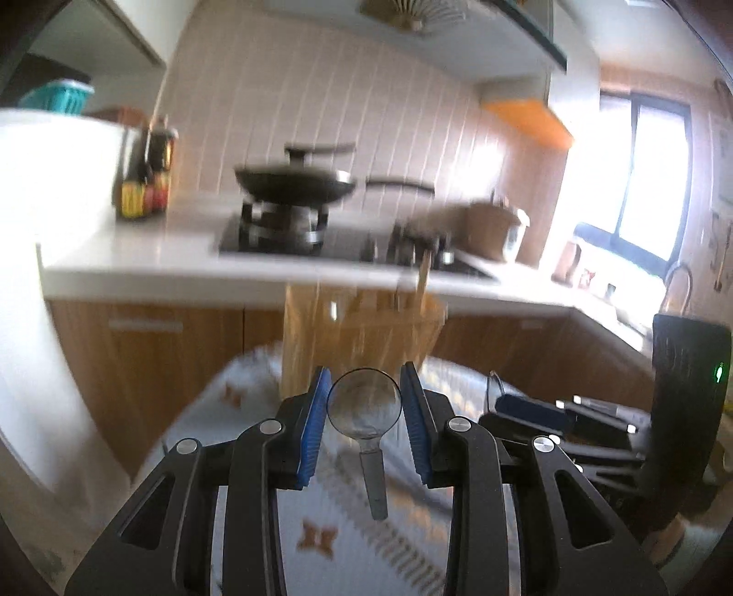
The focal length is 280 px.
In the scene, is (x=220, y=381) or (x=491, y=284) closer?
(x=220, y=381)

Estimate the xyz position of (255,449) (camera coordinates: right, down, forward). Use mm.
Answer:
(-30, 39, 65)

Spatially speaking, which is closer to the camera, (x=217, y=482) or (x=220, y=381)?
(x=217, y=482)

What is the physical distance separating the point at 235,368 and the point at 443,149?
43.53 inches

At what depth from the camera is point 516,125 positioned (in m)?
1.034

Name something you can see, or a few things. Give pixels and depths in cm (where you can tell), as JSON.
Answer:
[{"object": "kitchen counter", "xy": [182, 260], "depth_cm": 37.1}, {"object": "tan slatted utensil basket", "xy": [361, 339], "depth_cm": 28.7}, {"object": "clear plastic spoon", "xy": [366, 405]}, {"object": "window", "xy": [641, 184]}, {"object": "black pan", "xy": [295, 184], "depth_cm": 52.8}, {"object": "patterned tablecloth", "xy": [339, 540], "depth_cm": 18.9}]

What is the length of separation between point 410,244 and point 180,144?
2.700 ft

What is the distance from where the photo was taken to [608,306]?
3.442ft

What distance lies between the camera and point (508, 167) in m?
1.168

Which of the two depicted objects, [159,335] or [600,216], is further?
[600,216]

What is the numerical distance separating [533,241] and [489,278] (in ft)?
2.773

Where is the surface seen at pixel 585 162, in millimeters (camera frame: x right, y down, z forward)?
(1254, -811, 1088)

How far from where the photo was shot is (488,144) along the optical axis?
1071 mm

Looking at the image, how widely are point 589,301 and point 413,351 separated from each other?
44.73 inches

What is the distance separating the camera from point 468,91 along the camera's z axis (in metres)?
0.912

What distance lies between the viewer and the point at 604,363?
696 mm

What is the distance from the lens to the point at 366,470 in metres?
0.113

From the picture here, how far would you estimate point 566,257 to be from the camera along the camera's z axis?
1129mm
